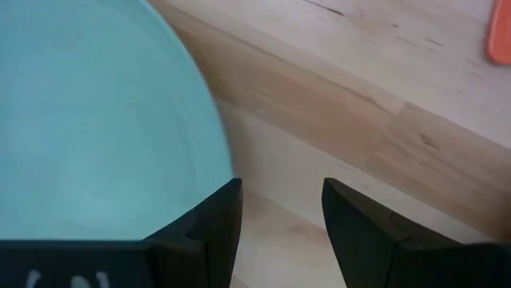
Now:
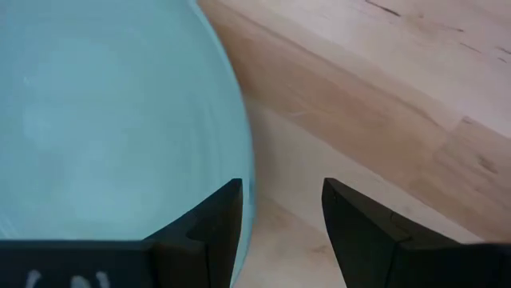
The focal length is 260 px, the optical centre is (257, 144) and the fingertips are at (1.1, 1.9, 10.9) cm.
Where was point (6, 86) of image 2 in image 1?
out of view
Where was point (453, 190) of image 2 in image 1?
[403, 166]
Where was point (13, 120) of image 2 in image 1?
out of view
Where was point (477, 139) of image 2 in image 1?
[419, 120]
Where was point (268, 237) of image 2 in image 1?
[251, 223]
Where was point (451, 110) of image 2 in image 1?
[396, 97]
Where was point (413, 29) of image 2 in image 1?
[356, 26]
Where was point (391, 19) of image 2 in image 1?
[336, 19]
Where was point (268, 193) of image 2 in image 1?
[248, 185]
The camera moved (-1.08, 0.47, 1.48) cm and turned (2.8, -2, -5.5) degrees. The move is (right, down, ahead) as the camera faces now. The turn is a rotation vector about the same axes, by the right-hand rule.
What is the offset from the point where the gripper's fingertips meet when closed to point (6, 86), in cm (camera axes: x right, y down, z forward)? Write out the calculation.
Match in image 1: out of view, so can't triangulate
Depth ≈ 17.5 cm
Right of the camera ≈ -17.1 cm
Down from the camera ≈ -3.9 cm
Offset = (right, down, depth) - fingertips = (-17.1, -3.9, 17.5) - (1.1, 1.9, 10.9) = (-18.2, -5.8, 6.6) cm
Would closing now pinch that exact spot? no
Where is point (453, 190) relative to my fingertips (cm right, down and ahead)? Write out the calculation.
Match in image 1: (403, 166)
Lens distortion: small
With the camera's turn undone = (403, 166) rotated by (-2.8, 2, 5.5) degrees = (413, 194)
Parallax in x = 413 - 453 = -40 px
Pixels from centre = 413 - 257 = 156 px
Depth = (focal length * move right - pixels from centre * move ahead) / parallax = (260 * (-1.08) - 156 * 1.48) / (-40) = (-280.8 - 230.88) / (-40) = -511.68 / (-40) = 12.8 cm
Right of the camera ≈ 9.8 cm
Down from the camera ≈ 2.3 cm
Offset = (right, down, depth) - fingertips = (9.8, 2.3, 12.8) - (1.1, 1.9, 10.9) = (8.7, 0.4, 1.9) cm
Would closing now pinch that exact spot? no
